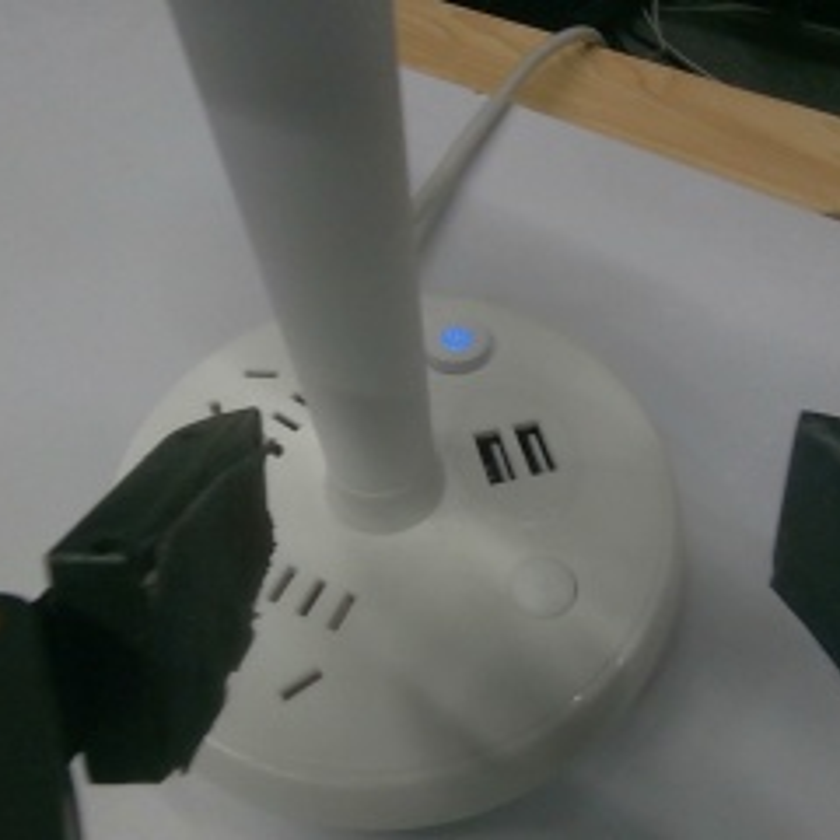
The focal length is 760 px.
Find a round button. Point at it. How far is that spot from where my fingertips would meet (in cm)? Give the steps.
Where the fingertips would meet: at (507, 463), depth ≈ 11.2 cm
Round button: at (544, 586), depth ≈ 13.9 cm
Forward = object depth − fingertip depth = 13.9 − 11.2 = 2.7 cm
Right of the fingertips ≈ 0.9 cm
Down from the fingertips ≈ 2.4 cm
Distance = √(forward² + right² + down²) = √(2.7² + 0.9² + 2.4²) = 3.7 cm
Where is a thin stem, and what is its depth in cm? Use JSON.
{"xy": [323, 246], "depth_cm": 9.7}
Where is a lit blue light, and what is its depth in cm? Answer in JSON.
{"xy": [456, 341], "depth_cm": 17.5}
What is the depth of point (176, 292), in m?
0.24
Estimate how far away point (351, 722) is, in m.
0.13
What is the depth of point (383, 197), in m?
0.09
